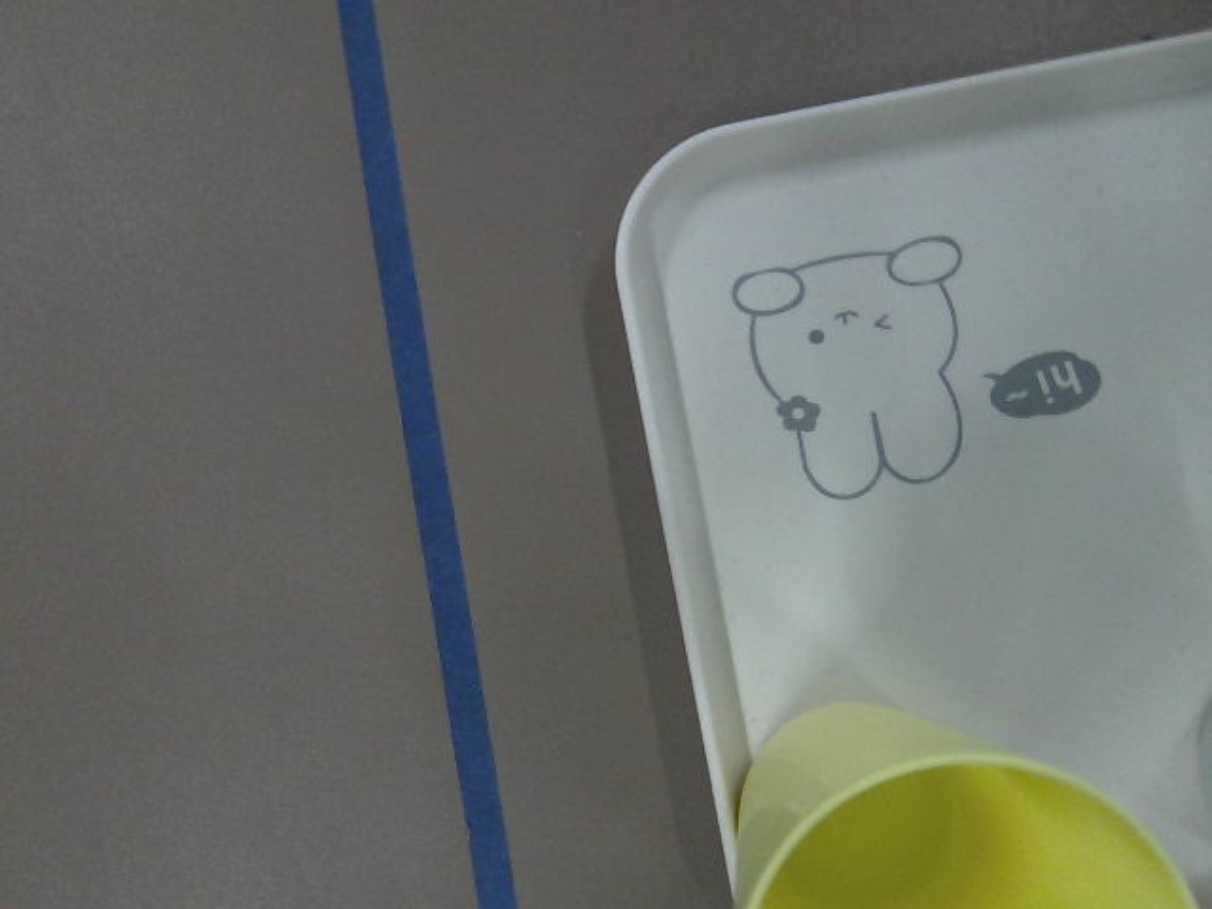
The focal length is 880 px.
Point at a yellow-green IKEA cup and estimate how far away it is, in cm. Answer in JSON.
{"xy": [873, 805], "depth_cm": 22.1}
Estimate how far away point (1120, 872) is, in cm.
17.0
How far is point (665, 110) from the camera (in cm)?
23.5
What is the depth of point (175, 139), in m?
0.240
